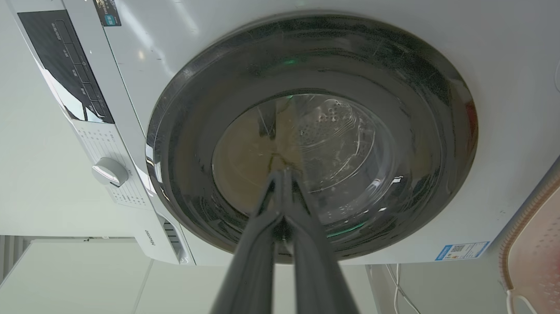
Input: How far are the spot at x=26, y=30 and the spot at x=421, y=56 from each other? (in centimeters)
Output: 52.2 cm
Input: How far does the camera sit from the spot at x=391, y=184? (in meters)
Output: 0.451 m
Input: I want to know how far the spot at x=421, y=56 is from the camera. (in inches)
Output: 11.1 in
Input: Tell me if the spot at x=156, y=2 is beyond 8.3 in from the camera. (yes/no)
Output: yes
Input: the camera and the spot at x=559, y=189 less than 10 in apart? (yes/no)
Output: no
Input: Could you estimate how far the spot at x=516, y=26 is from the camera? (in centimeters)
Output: 31.1 cm
